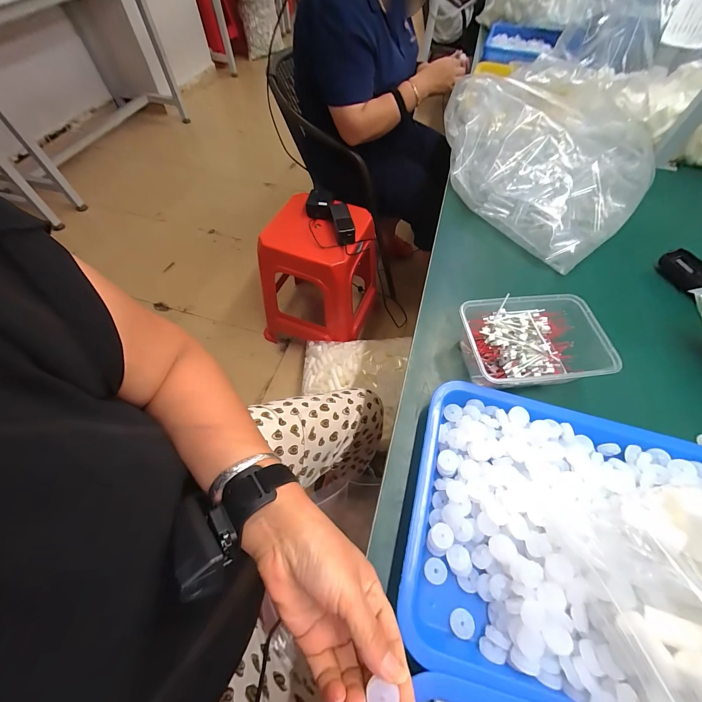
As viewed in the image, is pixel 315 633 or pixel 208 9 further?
pixel 208 9

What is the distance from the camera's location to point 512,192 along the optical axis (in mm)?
575

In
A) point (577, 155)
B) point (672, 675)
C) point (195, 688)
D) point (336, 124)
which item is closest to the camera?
point (672, 675)

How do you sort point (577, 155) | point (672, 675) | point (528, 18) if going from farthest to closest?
point (528, 18) → point (577, 155) → point (672, 675)

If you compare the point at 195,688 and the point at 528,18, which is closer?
the point at 195,688

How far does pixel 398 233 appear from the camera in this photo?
1693 millimetres

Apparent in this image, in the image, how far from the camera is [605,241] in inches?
21.45

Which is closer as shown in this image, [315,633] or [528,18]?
[315,633]

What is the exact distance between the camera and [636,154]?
626 mm

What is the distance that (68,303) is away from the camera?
7.75 inches

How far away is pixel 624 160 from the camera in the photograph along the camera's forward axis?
1.960 feet

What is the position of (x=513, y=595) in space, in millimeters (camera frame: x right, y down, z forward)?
(145, 218, 277)

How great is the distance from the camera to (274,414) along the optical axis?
553 millimetres

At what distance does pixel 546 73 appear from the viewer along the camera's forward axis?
22.70 inches

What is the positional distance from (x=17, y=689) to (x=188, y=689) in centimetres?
15.3

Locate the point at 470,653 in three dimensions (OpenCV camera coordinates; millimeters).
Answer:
(103, 260, 266)

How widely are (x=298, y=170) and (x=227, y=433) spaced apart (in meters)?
2.14

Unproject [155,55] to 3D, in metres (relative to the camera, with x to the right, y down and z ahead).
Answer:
(-1.177, -1.778, 1.868)

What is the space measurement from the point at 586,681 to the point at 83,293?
1.519ft

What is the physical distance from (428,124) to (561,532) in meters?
1.33

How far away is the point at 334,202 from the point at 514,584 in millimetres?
998

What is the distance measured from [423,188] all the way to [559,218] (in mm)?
798

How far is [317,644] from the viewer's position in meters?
0.23
